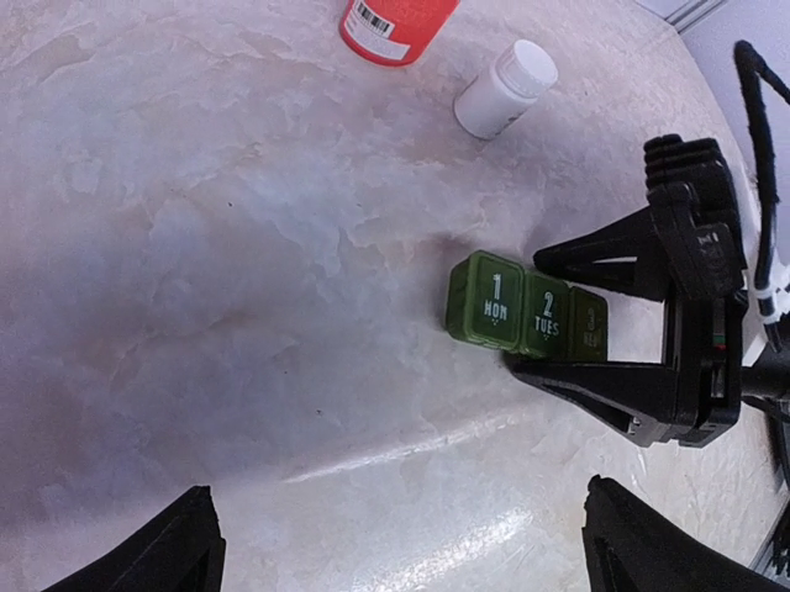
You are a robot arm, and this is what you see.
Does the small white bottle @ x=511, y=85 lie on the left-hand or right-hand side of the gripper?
Right.

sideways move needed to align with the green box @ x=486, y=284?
Right 3.9 centimetres.

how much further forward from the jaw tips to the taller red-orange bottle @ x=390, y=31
Approximately 17.3 centimetres.

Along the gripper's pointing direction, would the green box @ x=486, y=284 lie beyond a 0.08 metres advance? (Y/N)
Y.

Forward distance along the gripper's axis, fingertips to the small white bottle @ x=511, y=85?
Approximately 16.1 centimetres.

